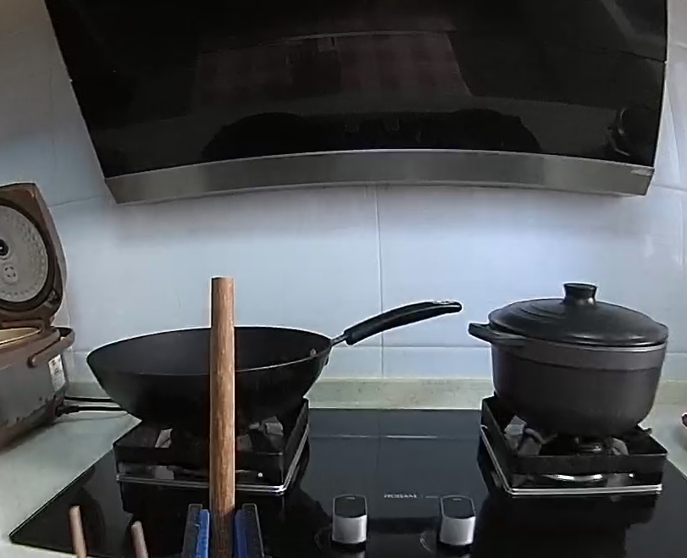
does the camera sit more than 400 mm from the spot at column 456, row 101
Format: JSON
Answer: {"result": true}
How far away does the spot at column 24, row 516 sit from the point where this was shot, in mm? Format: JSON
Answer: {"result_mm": 464}
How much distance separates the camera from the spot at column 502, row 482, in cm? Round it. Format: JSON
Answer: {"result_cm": 56}
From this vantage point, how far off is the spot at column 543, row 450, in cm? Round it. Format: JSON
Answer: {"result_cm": 54}
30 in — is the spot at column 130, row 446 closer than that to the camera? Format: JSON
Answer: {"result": true}
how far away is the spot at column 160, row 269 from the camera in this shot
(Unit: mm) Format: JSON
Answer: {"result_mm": 926}
